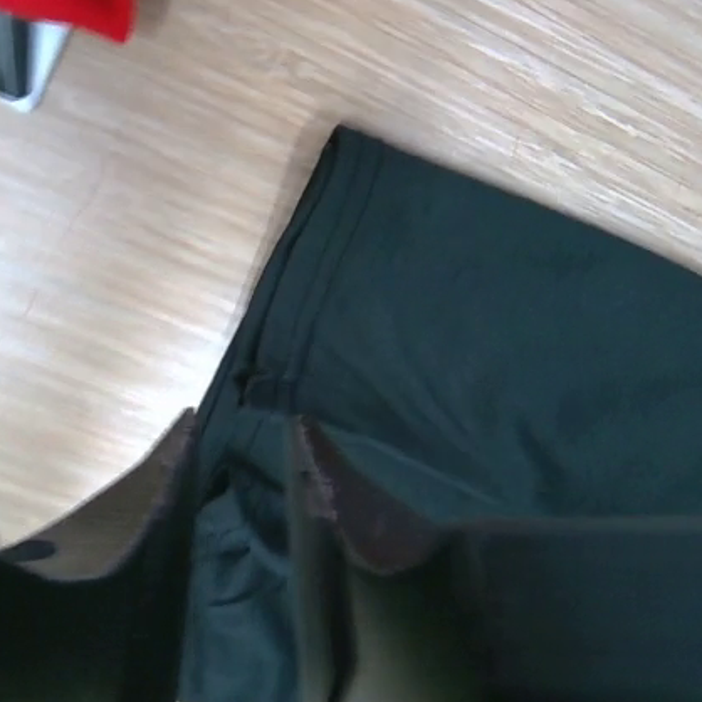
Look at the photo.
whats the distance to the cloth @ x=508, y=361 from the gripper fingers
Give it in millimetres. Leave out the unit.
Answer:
120
